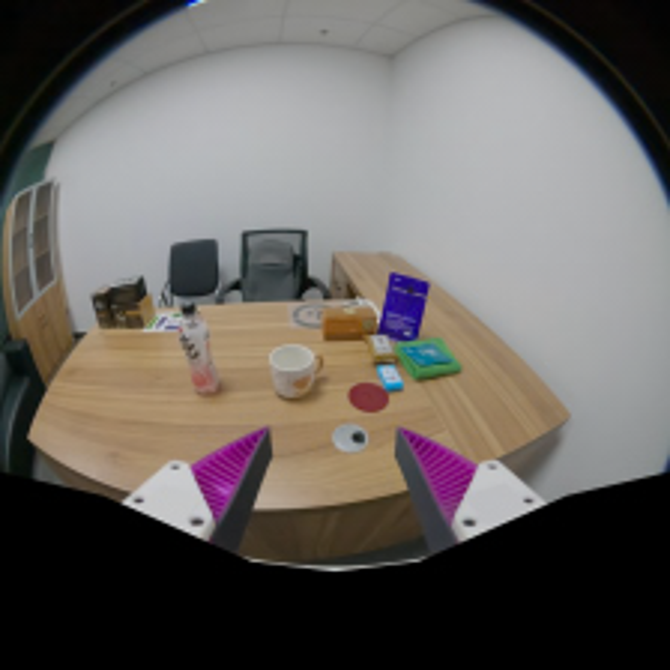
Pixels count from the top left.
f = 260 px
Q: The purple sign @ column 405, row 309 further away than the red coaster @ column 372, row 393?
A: yes
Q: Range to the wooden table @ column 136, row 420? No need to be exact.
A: about 419 millimeters
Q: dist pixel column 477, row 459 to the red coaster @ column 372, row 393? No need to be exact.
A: about 276 millimeters
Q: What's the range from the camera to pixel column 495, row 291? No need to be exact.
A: about 900 millimeters
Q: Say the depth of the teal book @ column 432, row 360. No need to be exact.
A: about 643 millimeters
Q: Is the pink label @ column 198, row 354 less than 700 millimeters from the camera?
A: yes
